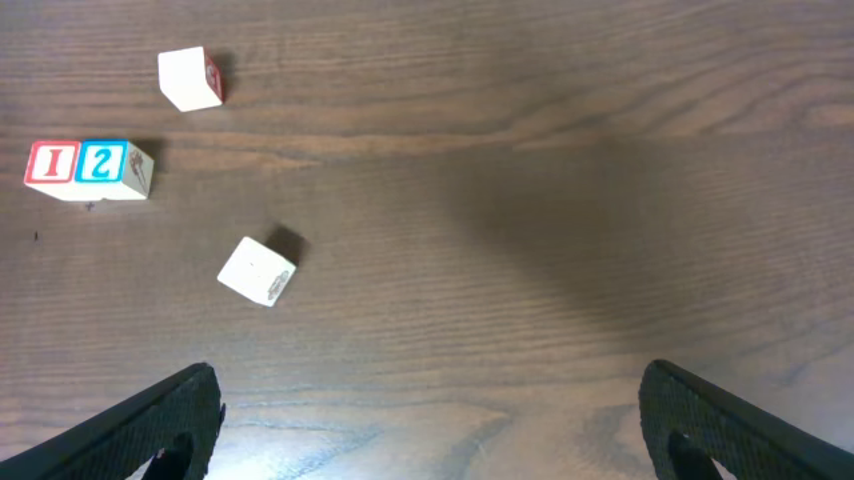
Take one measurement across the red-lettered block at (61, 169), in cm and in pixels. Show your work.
Actual size ≈ 4.0 cm
Edges: (61, 140), (61, 199)
Size in pixels = 199 − 140 = 59 px
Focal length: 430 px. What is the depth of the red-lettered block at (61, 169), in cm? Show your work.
Distance from the camera = focal length × actual size / size in pixels = 430 × 4.0 / 59 = 29.2 cm
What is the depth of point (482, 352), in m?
0.28
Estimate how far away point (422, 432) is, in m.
0.27
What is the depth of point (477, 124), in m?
0.32
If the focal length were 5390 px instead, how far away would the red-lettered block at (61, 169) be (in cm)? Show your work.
Distance from the camera = focal length × actual size / size in pixels = 5390 × 4.0 / 59 = 365.4 cm
